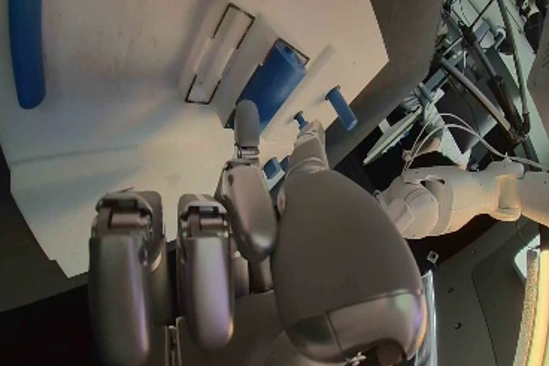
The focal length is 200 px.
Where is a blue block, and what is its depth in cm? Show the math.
Location: (272, 84)
Endpoints: (255, 72), (287, 96)
Span in pixels = sqrt((287 - 255)**2 + (96 - 72)**2) = 40 px
Actual span ~ 2.5 cm
Depth = focal length * actual span / span in pixels = 200 * 2.5 / 40 = 12.5 cm
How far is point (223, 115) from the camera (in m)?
0.138
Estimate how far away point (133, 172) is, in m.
0.141
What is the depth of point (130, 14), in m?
0.065
